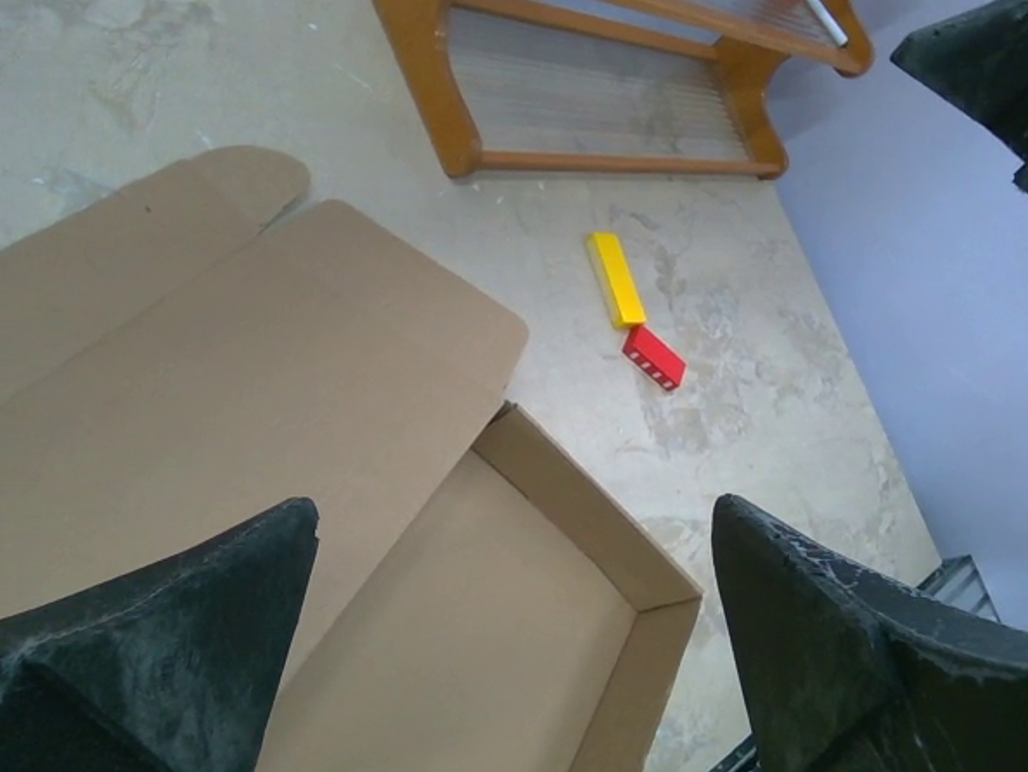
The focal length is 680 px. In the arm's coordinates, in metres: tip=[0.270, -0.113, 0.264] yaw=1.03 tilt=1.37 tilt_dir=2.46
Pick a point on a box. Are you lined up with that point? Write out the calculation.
Box: pixel (205, 367)
Spot straight below the gripper: (242, 648)
Gap right in the picture ≈ -0.049 m
Gap up in the picture ≈ 0.138 m
Picture right, in the arm's axes = (cos(yaw), sin(yaw)) = (cos(1.03), sin(1.03)) = (0.515, 0.857)
Picture up, in the arm's axes = (-sin(yaw), cos(yaw)) = (-0.857, 0.515)
Move = gap right × picture right + gap up × picture up = -0.049 × (0.515, 0.857) + 0.138 × (-0.857, 0.515) = (-0.144, 0.029) m
New position = tip + move = (0.270, -0.113) + (-0.144, 0.029) = (0.126, -0.084) m
Length of the move = √((-0.144)² + 0.029²) = 0.147 m
Lined up (within 0.02 m)? 0.147 ≥ 0.02, so no
